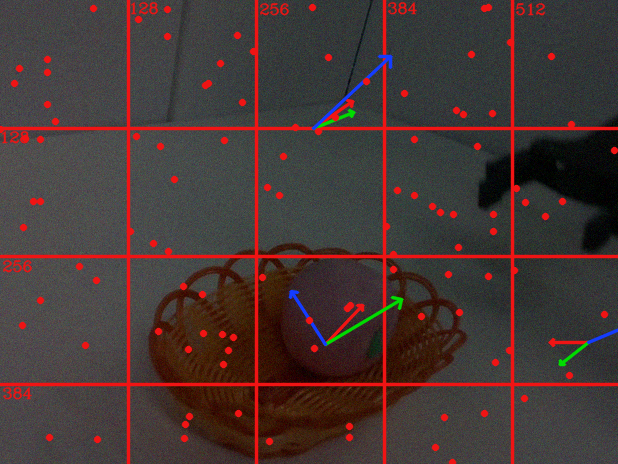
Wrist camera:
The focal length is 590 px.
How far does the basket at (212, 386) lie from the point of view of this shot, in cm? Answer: 27.3 centimeters
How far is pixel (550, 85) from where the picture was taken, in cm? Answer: 76.0 centimeters
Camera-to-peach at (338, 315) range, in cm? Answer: 27.7 centimeters
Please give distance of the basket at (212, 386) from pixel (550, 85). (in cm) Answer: 65.8 centimeters
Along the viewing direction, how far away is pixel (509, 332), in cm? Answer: 39.2 centimeters
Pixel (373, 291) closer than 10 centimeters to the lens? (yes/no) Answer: no
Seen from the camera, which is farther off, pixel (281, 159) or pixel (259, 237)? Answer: pixel (281, 159)
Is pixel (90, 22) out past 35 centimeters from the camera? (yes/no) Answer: yes
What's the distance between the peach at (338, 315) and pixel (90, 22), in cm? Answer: 36.5 centimeters
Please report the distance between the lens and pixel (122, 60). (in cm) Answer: 54.0 centimeters
